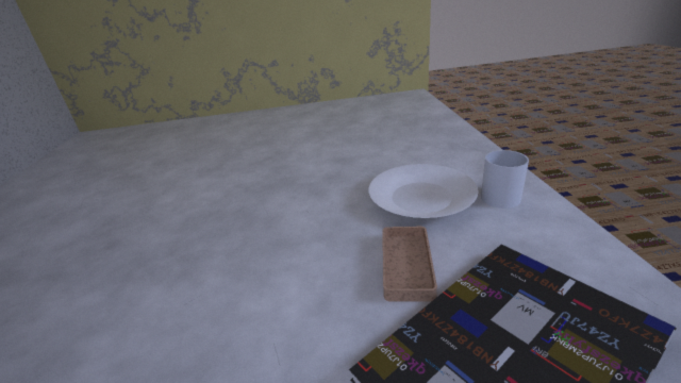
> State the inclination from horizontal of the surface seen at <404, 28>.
approx. 90 deg
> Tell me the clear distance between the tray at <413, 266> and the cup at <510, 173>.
approx. 4.3 in
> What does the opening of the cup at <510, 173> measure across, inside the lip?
approx. 1.8 in
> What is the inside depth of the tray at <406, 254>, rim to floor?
approx. 0.5 in
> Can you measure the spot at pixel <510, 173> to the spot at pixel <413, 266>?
approx. 6.7 in
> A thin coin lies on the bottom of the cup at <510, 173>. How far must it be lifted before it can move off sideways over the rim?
approx. 2.2 in
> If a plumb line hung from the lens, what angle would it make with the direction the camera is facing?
approx. 60 deg
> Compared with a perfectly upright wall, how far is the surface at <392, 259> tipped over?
approx. 90 deg
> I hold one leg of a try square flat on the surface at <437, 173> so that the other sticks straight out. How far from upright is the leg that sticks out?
approx. 26 deg
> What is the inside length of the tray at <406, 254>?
approx. 3.8 in
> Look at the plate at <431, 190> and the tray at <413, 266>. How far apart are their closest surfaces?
approx. 0.5 in
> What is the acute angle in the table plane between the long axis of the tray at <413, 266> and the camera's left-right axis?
approx. 85 deg
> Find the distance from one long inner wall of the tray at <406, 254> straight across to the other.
approx. 1.8 in
